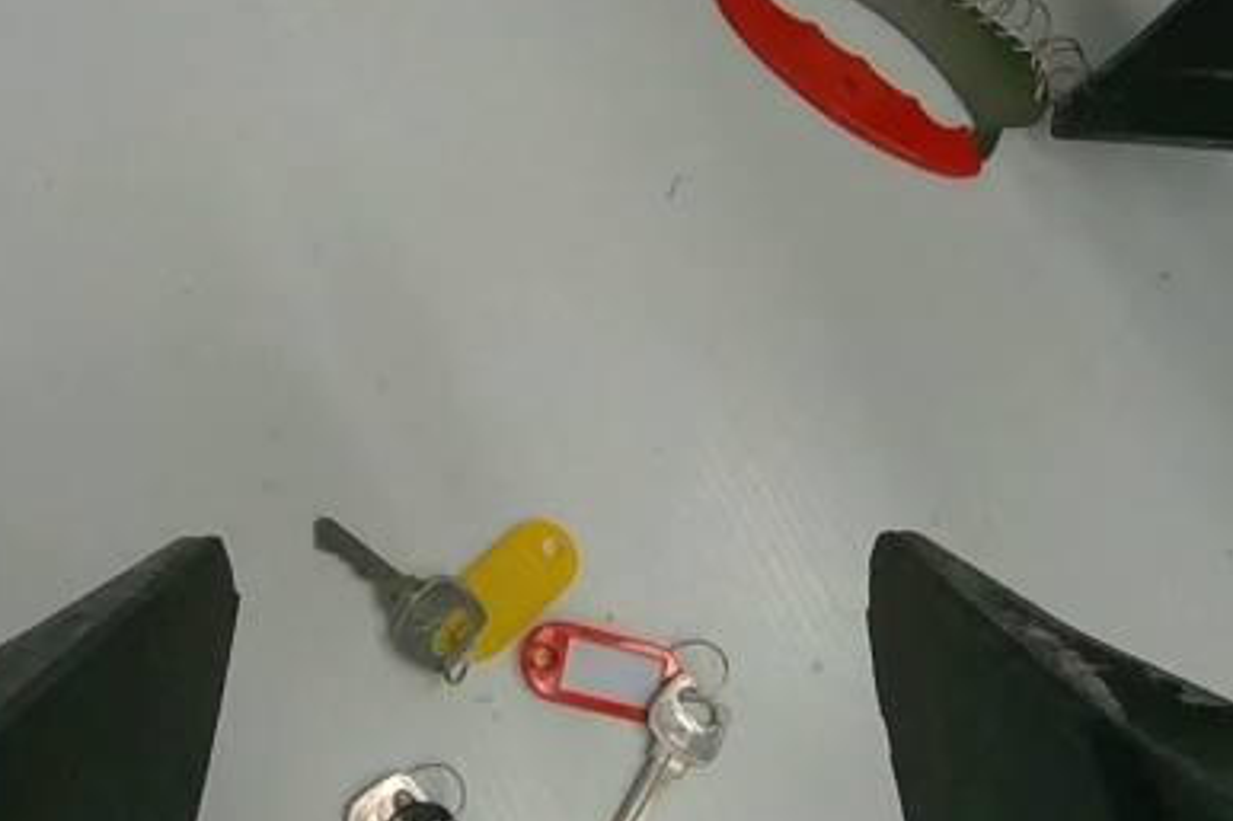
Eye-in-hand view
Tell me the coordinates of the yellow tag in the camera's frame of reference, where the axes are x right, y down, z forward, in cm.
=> [-1.0, 5.0, 34.7]
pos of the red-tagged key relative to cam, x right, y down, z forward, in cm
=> [0.9, 7.6, 34.4]
